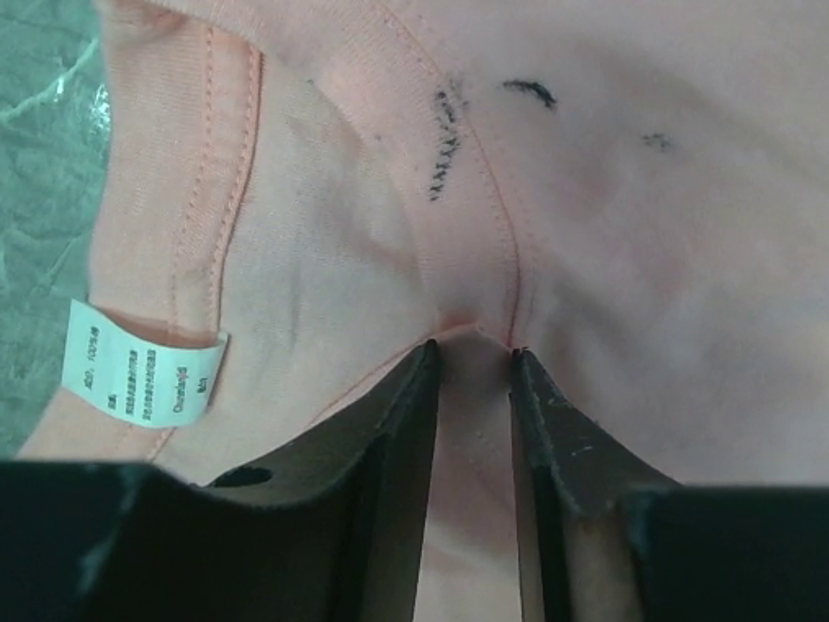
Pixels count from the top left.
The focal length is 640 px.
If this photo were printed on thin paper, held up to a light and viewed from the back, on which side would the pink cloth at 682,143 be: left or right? left
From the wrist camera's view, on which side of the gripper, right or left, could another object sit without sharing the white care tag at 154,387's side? right
